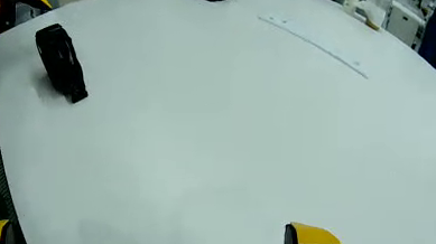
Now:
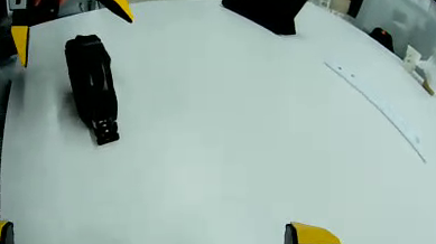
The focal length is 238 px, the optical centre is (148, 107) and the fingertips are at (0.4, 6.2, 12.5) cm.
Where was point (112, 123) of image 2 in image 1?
[80, 84]
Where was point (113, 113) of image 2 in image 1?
[80, 78]
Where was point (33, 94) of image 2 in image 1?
[12, 82]
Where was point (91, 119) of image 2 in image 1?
[64, 86]
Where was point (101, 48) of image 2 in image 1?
[63, 32]
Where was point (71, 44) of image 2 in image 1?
[40, 33]
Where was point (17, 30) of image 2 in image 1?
out of view
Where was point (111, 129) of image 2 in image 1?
[81, 88]
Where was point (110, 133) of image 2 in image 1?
[80, 91]
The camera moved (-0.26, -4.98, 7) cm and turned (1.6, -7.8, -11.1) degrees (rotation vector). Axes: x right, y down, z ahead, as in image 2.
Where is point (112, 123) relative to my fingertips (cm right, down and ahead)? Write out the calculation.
Match in image 1: (80, 84)
Lens distortion: small
Without the rotation = (80, 84) rotated by (-1.6, 7.8, 11.1) degrees = (119, 82)
Disparity in y = 82 − 123 = -41 px
Pixels from centre = 82 − 107 = -25 px
Depth = (focal length × move down − pixels from centre × move ahead) / disparity = (238 × (-4.98) − (-25) × 7) / (-41) = (-1185.24 − (-175)) / (-41) = -1010.24 / (-41) = 24.6 cm
Right of the camera = (x − centre x) × depth / focal length = (112 − 148) × 24.6 / 238 = -3.7 cm
Down from the camera = (y − centre y) × depth / focal length = (123 − 107) × 24.6 / 238 = 1.7 cm
Offset = (right, down, depth) − fingertips = (-3.7, 1.7, 24.6) − (0.4, 6.2, 12.5) = (-4.1, -4.5, 12.1) cm
Between the fingers? no
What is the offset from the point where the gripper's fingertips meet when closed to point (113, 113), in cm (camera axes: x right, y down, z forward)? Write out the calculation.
Match in image 1: (80, 78)
Lens distortion: small
Without the rotation = (80, 78) rotated by (-1.6, 7.8, 11.1) degrees = (120, 76)
Disparity in y = 76 − 113 = -37 px
Pixels from centre = 76 − 107 = -31 px
Depth = (focal length × move down − pixels from centre × move ahead) / disparity = (238 × (-4.98) − (-31) × 7) / (-37) = (-1185.24 − (-217)) / (-37) = -968.24 / (-37) = 26.2 cm
Right of the camera = (x − centre x) × depth / focal length = (113 − 148) × 26.2 / 238 = -3.9 cm
Down from the camera = (y − centre y) × depth / focal length = (113 − 107) × 26.2 / 238 = 0.7 cm
Offset = (right, down, depth) − fingertips = (-3.9, 0.7, 26.2) − (0.4, 6.2, 12.5) = (-4.3, -5.5, 13.7) cm
Between the fingers? no
